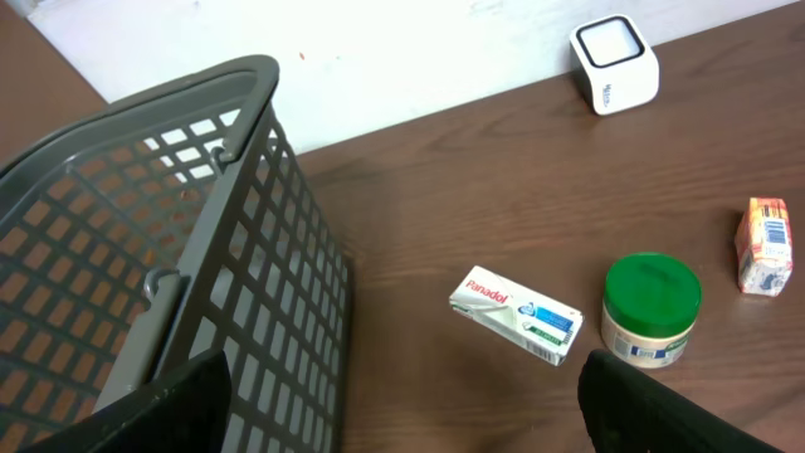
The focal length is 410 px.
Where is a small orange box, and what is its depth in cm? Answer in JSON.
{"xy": [764, 246], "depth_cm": 33.9}
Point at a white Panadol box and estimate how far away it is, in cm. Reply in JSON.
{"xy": [523, 315], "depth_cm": 38.7}
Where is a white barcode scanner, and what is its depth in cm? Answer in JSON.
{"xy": [616, 67], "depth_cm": 53.9}
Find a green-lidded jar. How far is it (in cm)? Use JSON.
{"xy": [652, 291], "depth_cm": 30.9}
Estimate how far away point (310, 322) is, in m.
0.347
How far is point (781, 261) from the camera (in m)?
0.329
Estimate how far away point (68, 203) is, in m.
0.404
